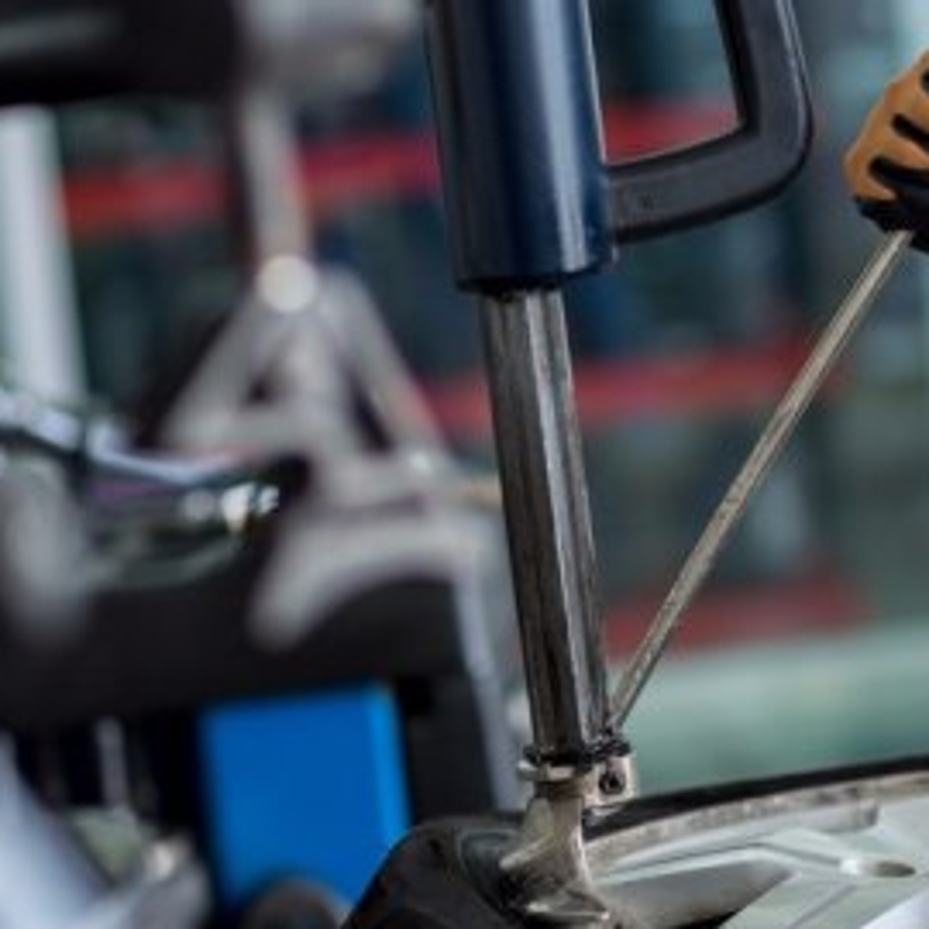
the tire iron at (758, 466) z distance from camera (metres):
2.42
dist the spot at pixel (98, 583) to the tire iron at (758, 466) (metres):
1.15
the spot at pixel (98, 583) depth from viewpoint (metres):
3.47
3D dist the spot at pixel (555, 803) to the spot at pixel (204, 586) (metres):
1.24
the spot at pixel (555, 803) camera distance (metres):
2.30
